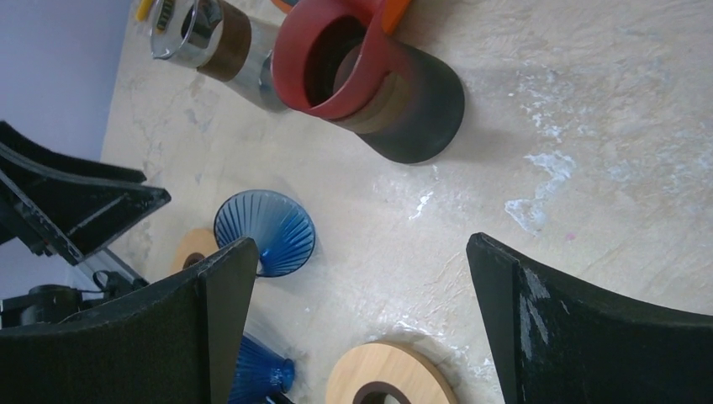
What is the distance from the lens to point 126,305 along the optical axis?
0.08m

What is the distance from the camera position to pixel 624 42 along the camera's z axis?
0.23m

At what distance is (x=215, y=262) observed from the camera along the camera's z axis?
4.28 inches

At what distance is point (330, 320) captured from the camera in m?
0.35

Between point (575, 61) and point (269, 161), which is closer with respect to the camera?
point (575, 61)

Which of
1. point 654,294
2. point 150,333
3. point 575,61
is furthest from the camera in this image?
point 575,61

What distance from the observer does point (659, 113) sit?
219mm

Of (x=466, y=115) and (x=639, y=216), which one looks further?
(x=466, y=115)

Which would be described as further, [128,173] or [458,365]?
[128,173]

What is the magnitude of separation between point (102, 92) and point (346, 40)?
25.78 inches

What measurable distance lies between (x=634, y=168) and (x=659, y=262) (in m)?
0.06

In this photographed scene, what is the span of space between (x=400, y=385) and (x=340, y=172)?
0.637ft

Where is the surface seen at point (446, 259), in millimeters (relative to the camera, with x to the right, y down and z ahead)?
(66, 42, 290)

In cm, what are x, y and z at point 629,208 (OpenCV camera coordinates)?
(16.6, 0.1, 22.5)

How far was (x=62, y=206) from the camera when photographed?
10.55 inches

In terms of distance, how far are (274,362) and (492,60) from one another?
0.34 meters

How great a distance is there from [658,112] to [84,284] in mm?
854

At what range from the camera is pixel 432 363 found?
0.956 feet

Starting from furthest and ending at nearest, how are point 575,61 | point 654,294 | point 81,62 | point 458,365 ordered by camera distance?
point 81,62 > point 458,365 > point 575,61 > point 654,294

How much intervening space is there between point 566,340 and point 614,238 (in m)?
0.19

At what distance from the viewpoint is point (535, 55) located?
0.858 ft

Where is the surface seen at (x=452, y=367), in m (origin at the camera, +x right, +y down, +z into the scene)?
(0.069, 0.124, 0.282)

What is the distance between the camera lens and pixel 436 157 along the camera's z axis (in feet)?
0.99
